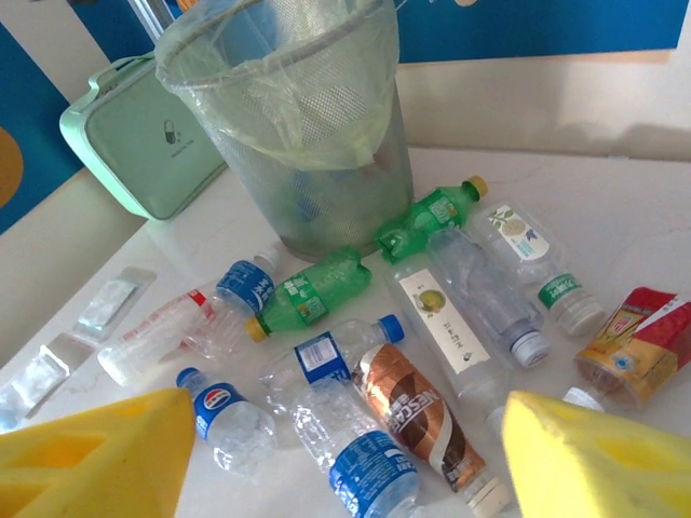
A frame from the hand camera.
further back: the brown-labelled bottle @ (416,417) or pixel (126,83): Pixel (126,83).
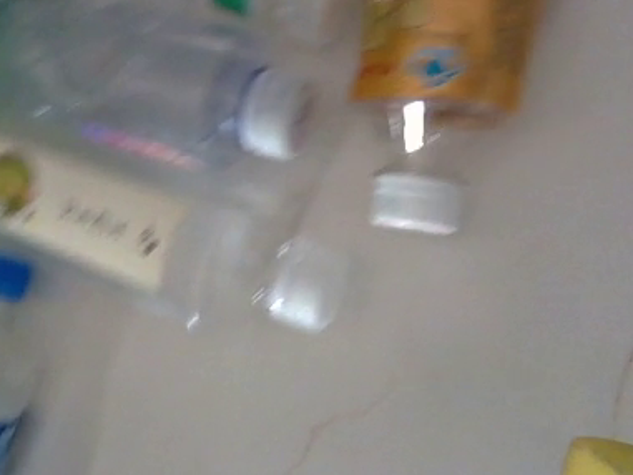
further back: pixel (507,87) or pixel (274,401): Pixel (274,401).
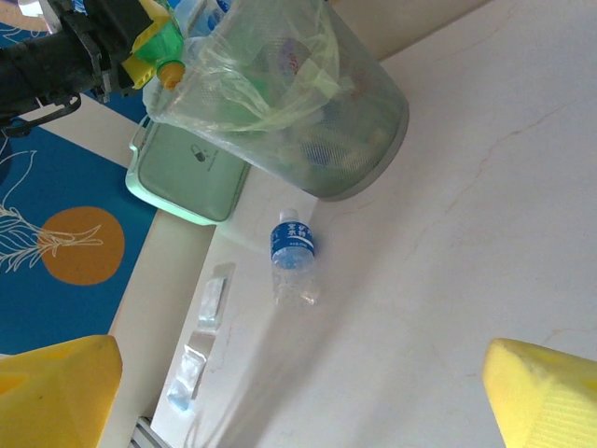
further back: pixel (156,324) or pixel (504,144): Pixel (156,324).
